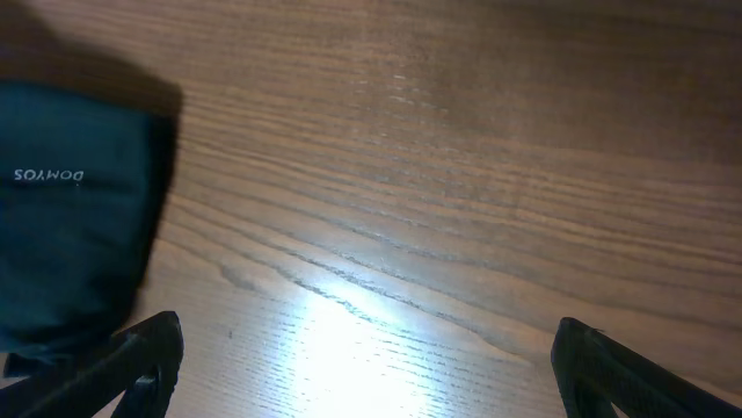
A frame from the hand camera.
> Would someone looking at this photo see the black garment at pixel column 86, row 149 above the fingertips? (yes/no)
yes
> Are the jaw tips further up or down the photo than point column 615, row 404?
up
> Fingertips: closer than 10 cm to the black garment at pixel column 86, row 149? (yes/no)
no
